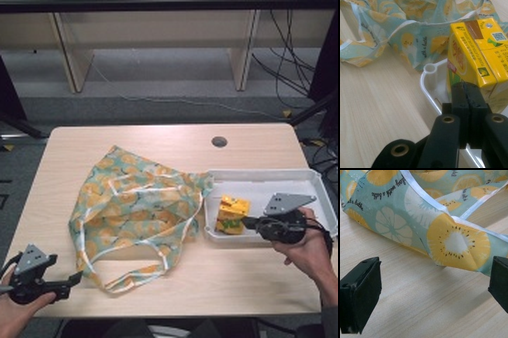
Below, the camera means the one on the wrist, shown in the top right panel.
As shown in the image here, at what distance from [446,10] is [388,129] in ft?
0.56

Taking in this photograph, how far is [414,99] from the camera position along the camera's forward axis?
21.0cm

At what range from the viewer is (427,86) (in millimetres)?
196

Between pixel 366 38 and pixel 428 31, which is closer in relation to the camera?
pixel 428 31

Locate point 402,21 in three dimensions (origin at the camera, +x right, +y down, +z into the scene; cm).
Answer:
(-2.5, -7.8, 19.4)

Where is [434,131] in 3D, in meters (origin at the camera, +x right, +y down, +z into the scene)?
(0.005, 0.019, 0.063)

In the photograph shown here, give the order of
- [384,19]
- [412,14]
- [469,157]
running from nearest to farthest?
[469,157] → [384,19] → [412,14]

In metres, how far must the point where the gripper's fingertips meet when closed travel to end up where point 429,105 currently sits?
0.10

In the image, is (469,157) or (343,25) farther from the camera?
(343,25)

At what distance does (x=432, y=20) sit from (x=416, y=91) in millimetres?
96

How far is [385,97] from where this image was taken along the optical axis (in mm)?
215

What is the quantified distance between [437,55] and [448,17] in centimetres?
5.5

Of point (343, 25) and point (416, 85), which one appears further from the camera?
point (343, 25)

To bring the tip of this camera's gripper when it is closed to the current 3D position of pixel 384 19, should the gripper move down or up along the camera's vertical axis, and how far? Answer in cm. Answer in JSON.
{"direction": "up", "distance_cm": 9.2}

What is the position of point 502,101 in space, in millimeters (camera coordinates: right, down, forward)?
(64, 15, 117)

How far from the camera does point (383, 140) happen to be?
0.18 meters

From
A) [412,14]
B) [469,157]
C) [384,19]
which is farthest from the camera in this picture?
[412,14]

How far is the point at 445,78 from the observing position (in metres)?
0.22

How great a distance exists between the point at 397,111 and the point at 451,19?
14.6cm

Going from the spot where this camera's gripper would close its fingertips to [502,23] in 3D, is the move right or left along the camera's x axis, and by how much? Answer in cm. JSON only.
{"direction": "right", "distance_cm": 11.4}

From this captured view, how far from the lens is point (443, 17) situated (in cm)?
19.6

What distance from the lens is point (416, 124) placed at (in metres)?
0.19

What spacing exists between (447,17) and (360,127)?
0.18m

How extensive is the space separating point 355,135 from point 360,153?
0.071ft

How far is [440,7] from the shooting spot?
19.4 cm

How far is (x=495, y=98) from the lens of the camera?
0.341 feet

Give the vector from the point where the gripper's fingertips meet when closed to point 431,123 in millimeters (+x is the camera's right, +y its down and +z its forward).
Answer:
(-17, 43, 81)
